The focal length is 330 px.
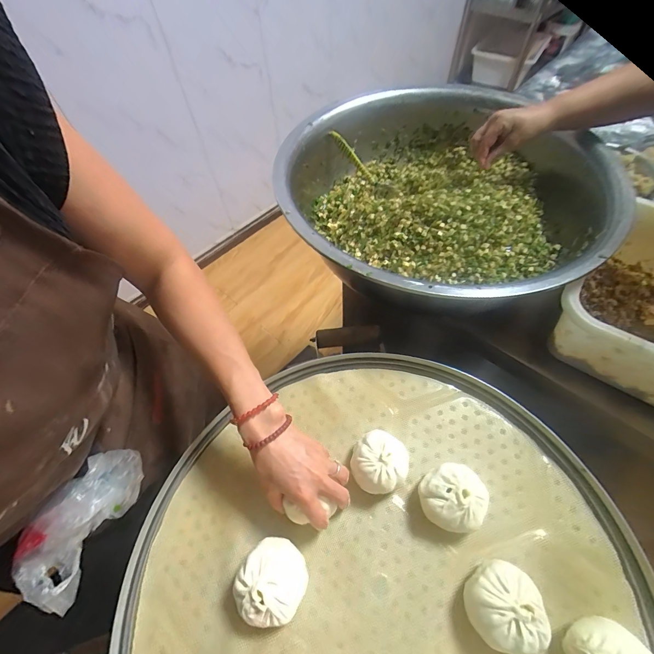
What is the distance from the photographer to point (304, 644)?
1.122ft

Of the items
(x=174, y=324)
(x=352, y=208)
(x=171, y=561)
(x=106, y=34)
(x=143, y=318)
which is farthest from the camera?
(x=106, y=34)

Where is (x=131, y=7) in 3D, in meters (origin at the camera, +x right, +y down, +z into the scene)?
(-0.618, -1.011, 1.041)

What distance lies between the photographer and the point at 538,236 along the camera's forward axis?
22.92 inches

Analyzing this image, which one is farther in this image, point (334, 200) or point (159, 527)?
point (334, 200)

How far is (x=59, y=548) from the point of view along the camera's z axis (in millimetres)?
329

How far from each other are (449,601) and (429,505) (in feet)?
0.32

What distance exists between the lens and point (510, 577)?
1.073 ft

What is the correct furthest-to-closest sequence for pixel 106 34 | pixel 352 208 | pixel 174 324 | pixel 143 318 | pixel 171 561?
1. pixel 106 34
2. pixel 352 208
3. pixel 143 318
4. pixel 171 561
5. pixel 174 324

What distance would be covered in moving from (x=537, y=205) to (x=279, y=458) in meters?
0.65

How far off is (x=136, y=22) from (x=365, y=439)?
147.6 centimetres

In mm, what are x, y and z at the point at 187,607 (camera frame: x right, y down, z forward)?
(-154, 310, 364)

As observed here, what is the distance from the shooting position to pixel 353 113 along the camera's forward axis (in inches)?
29.75

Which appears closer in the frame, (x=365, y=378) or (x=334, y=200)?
(x=365, y=378)

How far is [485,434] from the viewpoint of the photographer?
435 millimetres

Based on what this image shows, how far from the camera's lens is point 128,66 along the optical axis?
3.745ft

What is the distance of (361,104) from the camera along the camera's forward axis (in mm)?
730

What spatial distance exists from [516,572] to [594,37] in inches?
58.66

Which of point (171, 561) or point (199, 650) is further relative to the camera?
point (171, 561)

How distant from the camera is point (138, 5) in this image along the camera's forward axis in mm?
1045

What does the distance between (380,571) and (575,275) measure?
1.392 ft

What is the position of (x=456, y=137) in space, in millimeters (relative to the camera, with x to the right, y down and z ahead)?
(302, -442, 766)

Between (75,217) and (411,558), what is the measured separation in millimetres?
462
